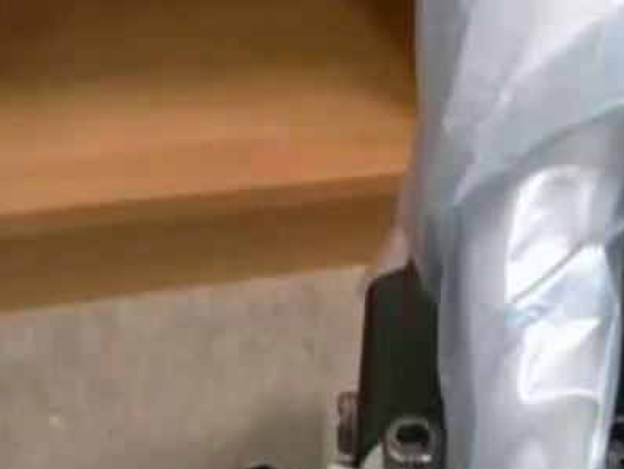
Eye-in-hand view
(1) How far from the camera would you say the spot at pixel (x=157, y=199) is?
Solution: The camera is 41.1 cm from the spot at pixel (x=157, y=199).
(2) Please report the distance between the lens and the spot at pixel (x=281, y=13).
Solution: Looks like 50.9 cm.
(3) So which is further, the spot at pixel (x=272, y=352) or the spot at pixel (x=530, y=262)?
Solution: My answer is the spot at pixel (x=272, y=352).
